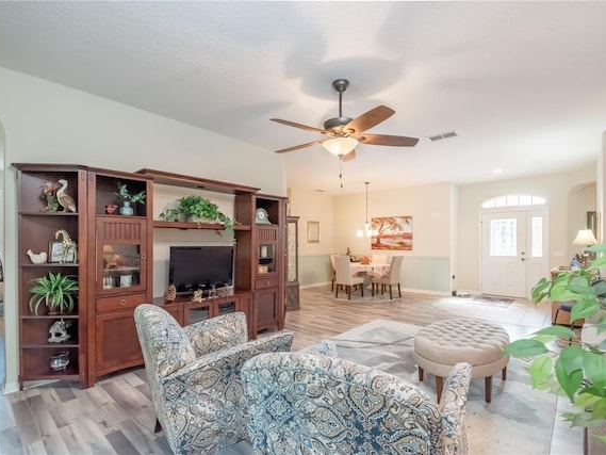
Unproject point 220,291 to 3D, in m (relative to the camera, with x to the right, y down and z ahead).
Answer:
(-1.06, 0.83, 4.09)

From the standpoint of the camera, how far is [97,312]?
2982 millimetres

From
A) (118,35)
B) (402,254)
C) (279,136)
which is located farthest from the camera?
(402,254)

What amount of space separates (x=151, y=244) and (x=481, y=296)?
723 centimetres

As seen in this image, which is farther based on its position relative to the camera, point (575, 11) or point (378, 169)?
point (378, 169)

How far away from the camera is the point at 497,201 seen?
753 centimetres

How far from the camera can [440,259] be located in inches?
302

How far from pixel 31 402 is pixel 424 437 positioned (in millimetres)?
3274

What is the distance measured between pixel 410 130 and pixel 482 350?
2784 mm

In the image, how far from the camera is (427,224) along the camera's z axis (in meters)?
7.93

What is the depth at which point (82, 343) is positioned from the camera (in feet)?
9.56

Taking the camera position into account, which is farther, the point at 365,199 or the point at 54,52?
the point at 365,199

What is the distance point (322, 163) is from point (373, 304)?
3.14 m

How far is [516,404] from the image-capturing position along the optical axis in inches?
100

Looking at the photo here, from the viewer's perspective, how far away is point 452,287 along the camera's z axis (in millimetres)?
7593

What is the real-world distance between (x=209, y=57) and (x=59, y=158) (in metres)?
1.89

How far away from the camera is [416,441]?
100 cm

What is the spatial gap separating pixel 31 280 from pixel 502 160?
6.83 metres

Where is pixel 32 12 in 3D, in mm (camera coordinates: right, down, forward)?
(-1808, -1441, 2140)

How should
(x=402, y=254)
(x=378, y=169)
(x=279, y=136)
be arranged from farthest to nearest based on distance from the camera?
1. (x=402, y=254)
2. (x=378, y=169)
3. (x=279, y=136)

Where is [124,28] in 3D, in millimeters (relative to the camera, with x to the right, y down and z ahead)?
(-1273, -1422, 2261)

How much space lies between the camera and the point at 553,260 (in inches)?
266

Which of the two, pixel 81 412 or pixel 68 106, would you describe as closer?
pixel 81 412
